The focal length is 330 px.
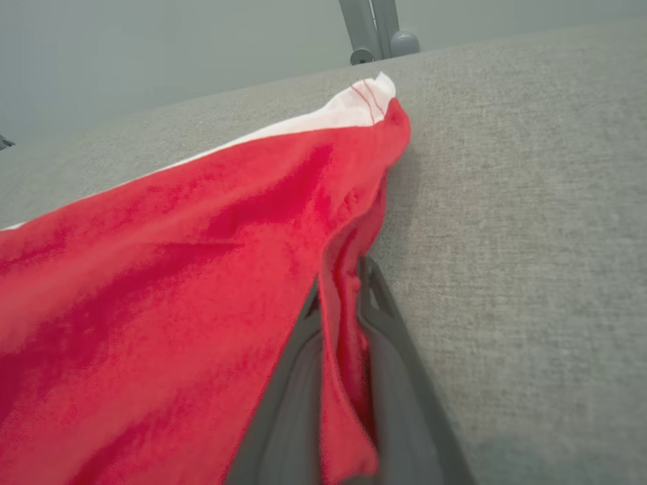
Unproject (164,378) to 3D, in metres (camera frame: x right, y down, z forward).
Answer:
(-0.047, 0.040, 0.100)

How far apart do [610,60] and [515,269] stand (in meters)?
0.112

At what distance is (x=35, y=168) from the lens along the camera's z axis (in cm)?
27.8

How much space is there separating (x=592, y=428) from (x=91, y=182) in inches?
10.64

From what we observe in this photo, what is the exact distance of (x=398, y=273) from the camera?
0.339 feet

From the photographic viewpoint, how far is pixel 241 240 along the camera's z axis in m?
0.127

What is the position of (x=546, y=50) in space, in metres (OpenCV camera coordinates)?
(0.106, -0.092, 0.150)

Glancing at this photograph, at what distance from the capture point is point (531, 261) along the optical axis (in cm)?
9.2

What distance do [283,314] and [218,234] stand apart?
4.6 centimetres

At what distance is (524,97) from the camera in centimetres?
13.2

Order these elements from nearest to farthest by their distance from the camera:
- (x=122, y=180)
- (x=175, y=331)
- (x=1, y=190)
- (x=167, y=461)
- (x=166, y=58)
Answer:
(x=167, y=461)
(x=175, y=331)
(x=122, y=180)
(x=1, y=190)
(x=166, y=58)

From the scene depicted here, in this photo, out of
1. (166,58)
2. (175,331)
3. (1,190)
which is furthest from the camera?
(166,58)

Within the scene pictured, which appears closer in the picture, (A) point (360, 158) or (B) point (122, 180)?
(A) point (360, 158)

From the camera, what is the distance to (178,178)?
0.497 feet

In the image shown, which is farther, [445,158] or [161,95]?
[161,95]

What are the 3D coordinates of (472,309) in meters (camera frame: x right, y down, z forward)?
(0.041, 0.019, 0.090)

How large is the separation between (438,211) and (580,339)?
0.054 metres

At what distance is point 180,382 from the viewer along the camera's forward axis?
3.82 inches

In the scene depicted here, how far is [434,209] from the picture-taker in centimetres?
11.2

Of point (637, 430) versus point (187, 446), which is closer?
point (637, 430)

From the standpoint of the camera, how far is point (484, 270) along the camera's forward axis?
95 mm

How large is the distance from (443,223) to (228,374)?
0.081 m

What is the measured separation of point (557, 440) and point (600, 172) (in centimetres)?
8.1
